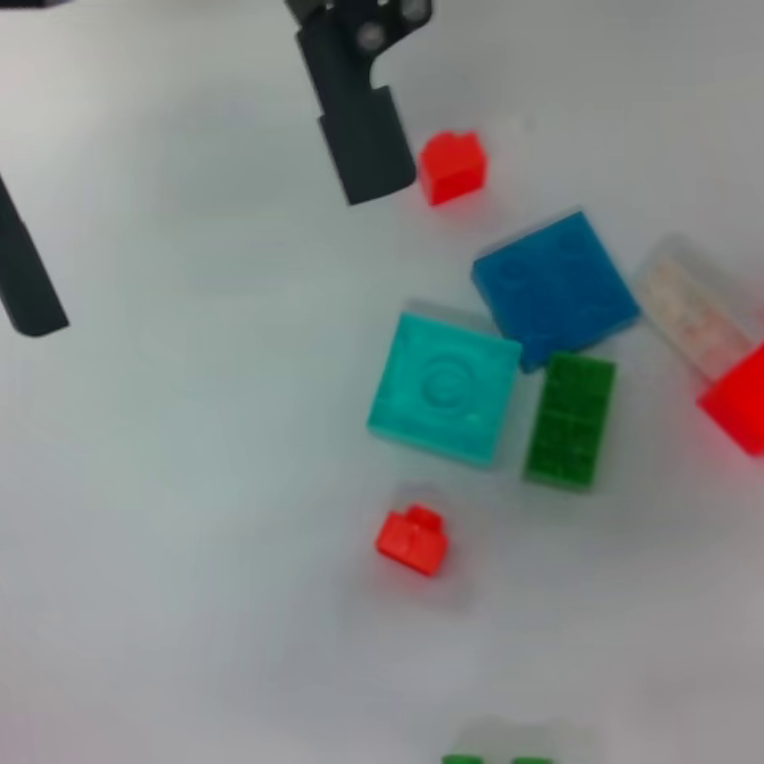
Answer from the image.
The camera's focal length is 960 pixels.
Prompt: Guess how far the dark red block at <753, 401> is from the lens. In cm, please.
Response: 22.8

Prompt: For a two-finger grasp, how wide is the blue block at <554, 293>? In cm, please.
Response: 3.2

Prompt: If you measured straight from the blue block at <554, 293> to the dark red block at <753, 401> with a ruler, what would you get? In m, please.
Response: 0.053

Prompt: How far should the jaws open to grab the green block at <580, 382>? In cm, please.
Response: 1.6

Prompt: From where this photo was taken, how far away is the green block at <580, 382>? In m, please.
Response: 0.237

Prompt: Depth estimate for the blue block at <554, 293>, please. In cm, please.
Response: 24.6

